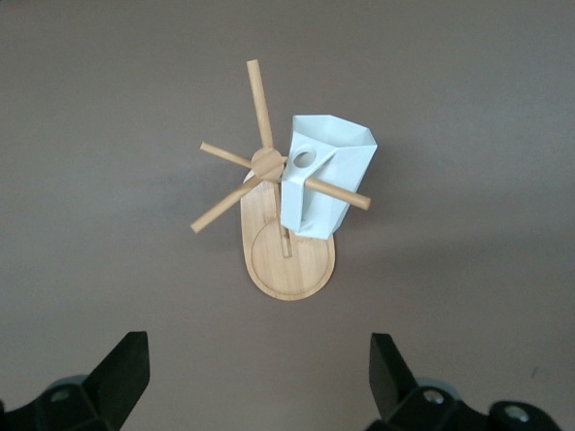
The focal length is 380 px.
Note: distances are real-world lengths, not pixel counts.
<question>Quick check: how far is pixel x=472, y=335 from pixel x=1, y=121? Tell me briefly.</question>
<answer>0.809 m or so.</answer>
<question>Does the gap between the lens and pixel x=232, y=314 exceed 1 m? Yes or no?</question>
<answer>No.</answer>
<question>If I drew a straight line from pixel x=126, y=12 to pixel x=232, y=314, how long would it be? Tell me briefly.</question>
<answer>Roughly 0.495 m in a straight line.</answer>
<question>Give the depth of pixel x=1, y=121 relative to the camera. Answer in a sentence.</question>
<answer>Its depth is about 0.579 m.</answer>
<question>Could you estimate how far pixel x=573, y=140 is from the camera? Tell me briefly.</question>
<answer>Approximately 0.564 m.</answer>
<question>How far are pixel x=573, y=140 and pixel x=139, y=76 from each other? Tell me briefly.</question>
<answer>Just about 0.664 m.</answer>
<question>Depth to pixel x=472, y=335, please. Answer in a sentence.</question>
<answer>It's 0.586 m away.</answer>
